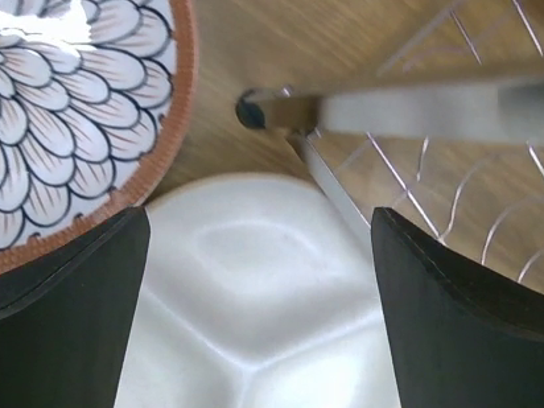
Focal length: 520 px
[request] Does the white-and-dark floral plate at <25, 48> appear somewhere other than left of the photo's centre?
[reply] no
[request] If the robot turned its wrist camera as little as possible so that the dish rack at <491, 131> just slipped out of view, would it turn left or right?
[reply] left
